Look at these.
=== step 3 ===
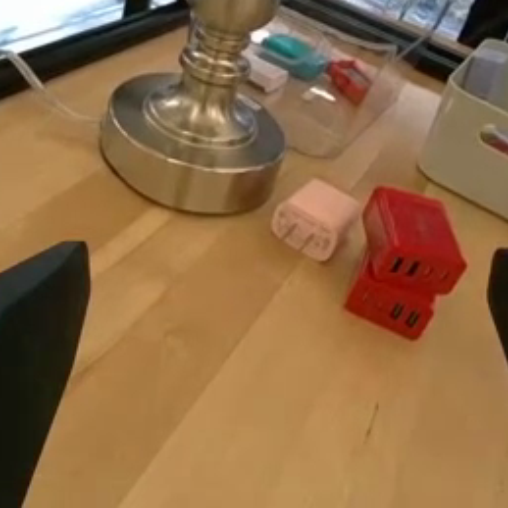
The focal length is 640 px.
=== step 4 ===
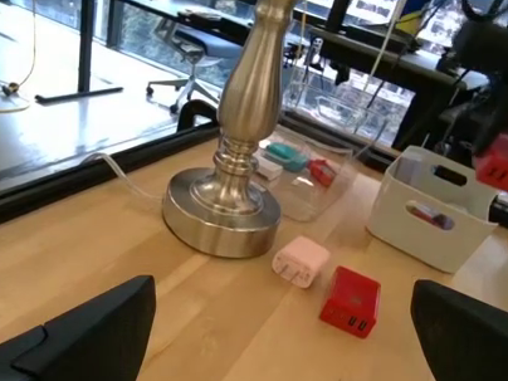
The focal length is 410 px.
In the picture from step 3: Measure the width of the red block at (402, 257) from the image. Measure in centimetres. 4.9
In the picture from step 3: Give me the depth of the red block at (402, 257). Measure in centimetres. 34.3
